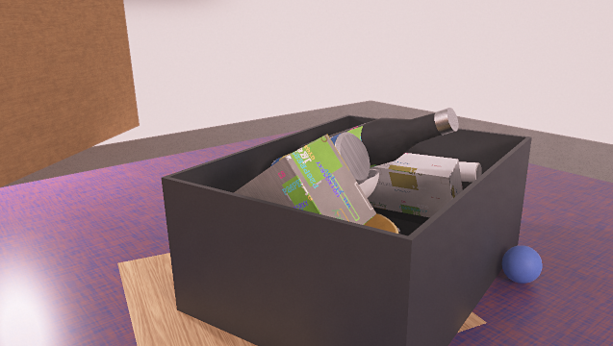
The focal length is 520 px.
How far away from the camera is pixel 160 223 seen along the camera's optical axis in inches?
34.87

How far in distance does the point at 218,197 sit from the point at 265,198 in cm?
4.9

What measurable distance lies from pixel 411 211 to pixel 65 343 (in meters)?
0.489

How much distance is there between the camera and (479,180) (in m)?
0.547

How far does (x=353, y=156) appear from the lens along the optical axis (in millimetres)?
624

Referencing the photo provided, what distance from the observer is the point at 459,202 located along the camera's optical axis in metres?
0.496

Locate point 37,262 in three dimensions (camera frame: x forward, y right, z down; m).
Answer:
(0.757, -0.390, 0.131)

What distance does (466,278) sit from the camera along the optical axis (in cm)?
56.3

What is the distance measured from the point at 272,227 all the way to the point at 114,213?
534 millimetres

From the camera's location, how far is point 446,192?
0.713 meters

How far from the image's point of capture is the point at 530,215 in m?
0.884

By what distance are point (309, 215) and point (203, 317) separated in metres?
0.224

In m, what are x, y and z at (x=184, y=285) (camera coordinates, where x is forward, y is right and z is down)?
(0.606, -0.143, 0.133)

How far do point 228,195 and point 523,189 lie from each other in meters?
0.441

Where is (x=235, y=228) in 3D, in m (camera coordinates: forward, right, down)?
(0.528, -0.072, 0.057)

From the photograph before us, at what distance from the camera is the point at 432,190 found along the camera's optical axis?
724mm

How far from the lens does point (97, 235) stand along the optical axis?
2.763 feet
